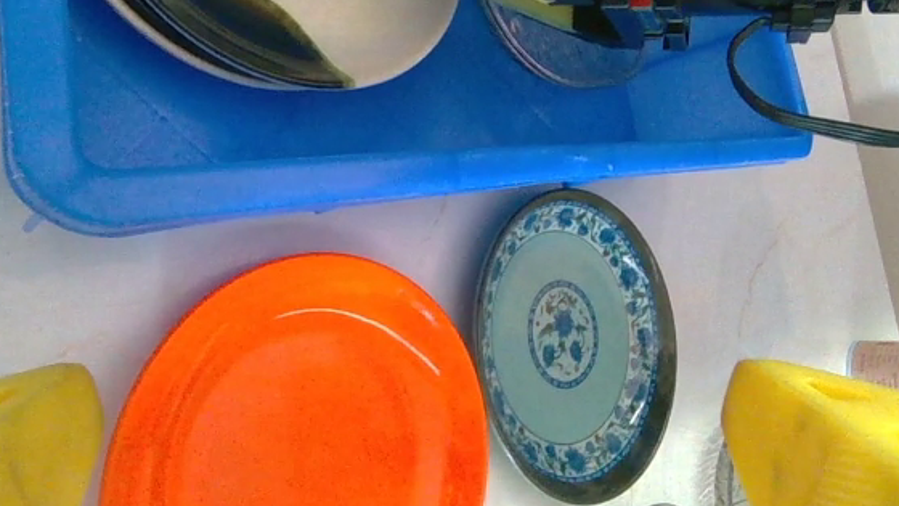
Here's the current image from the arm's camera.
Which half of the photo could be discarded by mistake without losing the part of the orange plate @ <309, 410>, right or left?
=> right
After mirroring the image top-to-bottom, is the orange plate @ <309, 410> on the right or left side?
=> left
